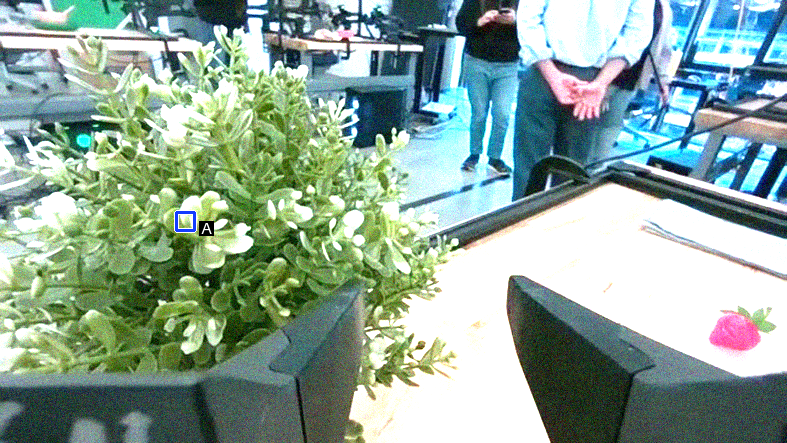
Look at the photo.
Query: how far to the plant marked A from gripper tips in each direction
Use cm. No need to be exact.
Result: 6 to the left / 3 up / 1 back
